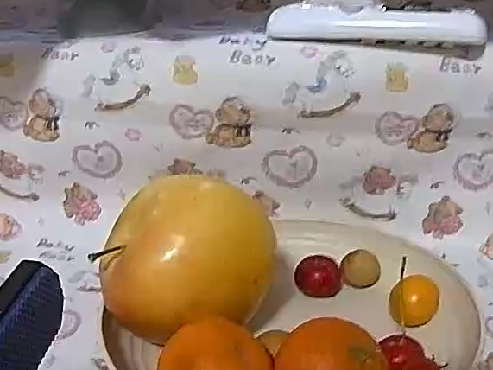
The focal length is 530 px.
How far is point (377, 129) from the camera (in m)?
0.340
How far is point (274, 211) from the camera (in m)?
0.370
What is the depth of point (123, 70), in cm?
33.1
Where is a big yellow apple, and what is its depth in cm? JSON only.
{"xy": [195, 258], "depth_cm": 22.2}
